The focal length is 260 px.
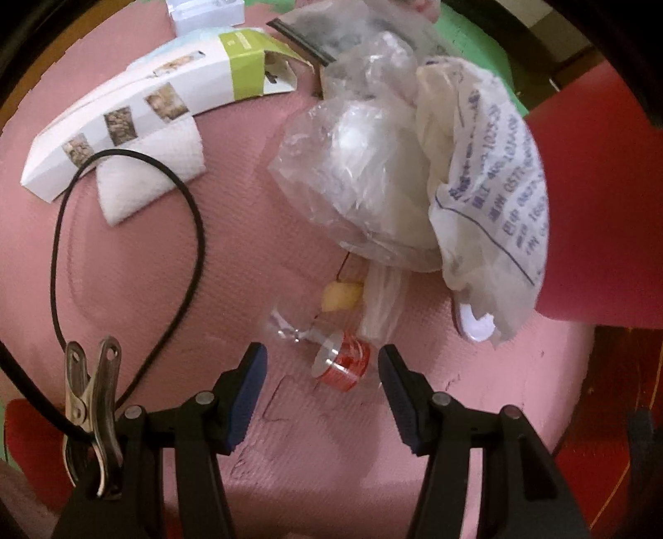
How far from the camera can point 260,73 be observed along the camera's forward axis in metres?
0.118

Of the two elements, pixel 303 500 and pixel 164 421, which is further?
pixel 303 500

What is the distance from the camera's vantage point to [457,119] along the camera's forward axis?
7.9 centimetres

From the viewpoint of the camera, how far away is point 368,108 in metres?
0.123

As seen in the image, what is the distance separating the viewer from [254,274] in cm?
14.8

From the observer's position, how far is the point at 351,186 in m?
0.120

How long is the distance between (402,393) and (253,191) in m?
0.139

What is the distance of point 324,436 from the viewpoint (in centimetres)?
15.1

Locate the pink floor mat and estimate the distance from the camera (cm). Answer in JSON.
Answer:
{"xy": [145, 290], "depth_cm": 13.2}

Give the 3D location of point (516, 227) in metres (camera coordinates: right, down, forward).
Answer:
(0.081, -0.023, 0.080)

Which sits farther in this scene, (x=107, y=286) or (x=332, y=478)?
(x=332, y=478)

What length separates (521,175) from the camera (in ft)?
0.230

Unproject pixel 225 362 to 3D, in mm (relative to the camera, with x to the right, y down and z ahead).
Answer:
(-57, 48, 141)

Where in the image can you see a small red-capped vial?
(331, 358)

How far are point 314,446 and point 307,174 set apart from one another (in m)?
0.171

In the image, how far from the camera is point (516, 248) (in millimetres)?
83

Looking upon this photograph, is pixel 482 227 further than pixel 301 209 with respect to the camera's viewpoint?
No

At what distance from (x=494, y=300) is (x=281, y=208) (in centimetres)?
13.0

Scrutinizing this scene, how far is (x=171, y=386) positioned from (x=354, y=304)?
0.428ft
